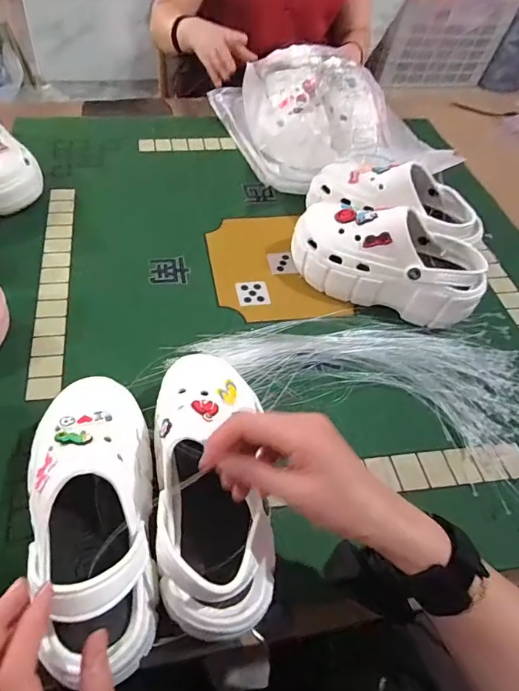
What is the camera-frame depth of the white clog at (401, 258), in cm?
57.6
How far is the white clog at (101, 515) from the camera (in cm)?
36.4
